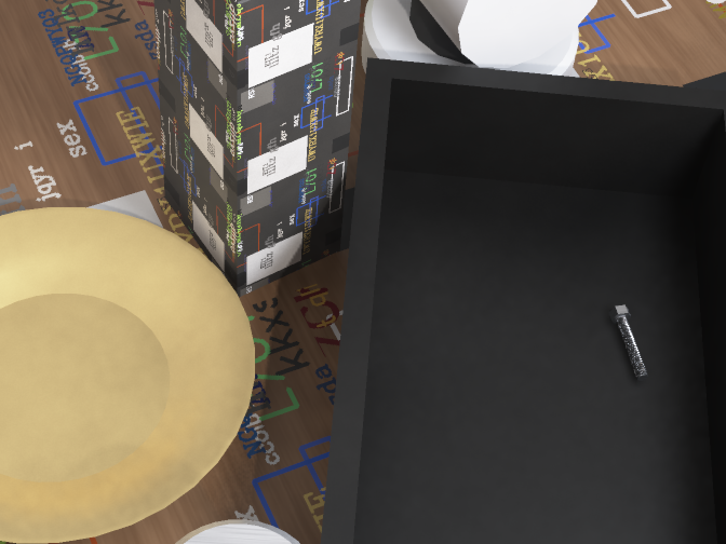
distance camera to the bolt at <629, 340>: 813 mm
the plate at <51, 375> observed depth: 785 mm
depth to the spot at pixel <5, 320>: 803 mm
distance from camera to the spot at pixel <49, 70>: 916 mm
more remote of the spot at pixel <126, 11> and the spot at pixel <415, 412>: the spot at pixel <126, 11>
